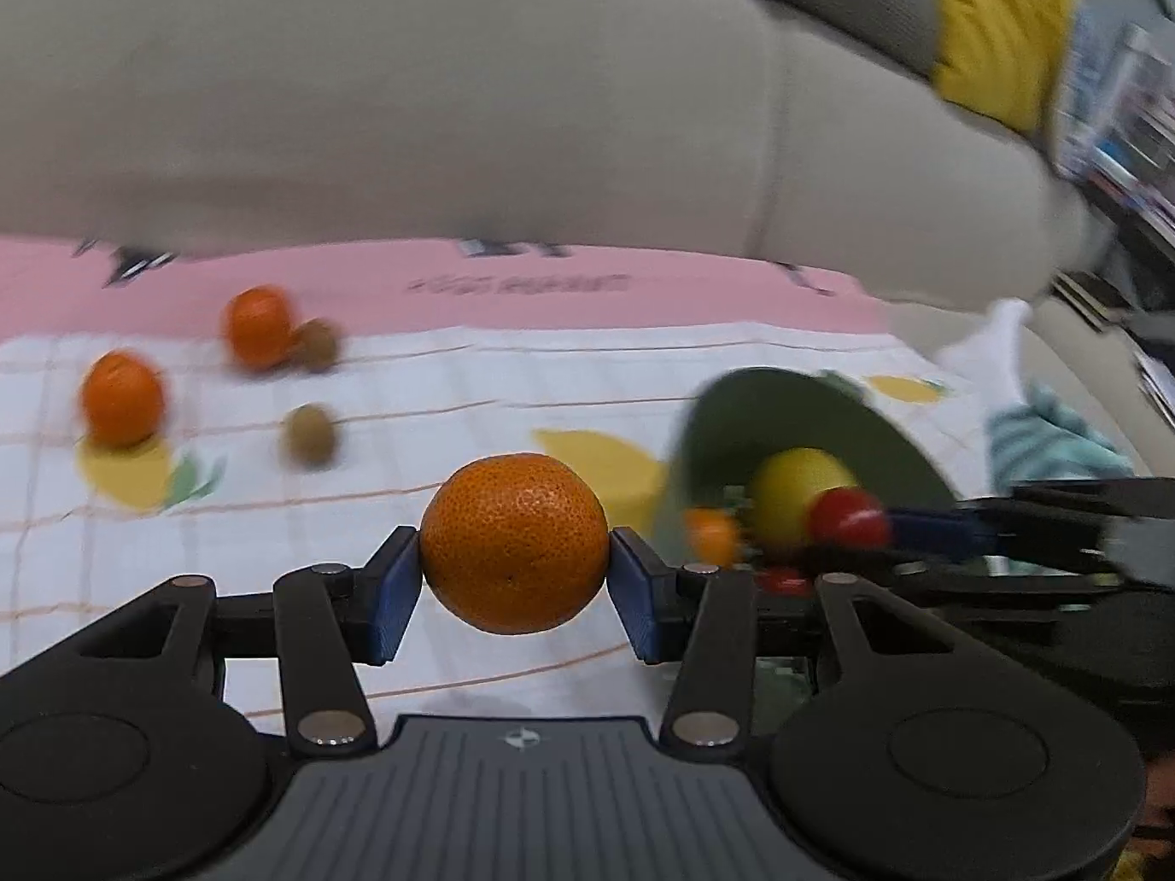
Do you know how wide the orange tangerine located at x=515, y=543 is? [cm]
Around 4.3 centimeters

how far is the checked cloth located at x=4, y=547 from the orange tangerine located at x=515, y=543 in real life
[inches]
Around 9.8 inches

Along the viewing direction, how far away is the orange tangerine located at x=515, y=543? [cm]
Around 13.1 centimeters

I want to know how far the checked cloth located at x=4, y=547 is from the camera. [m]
Around 0.211 meters

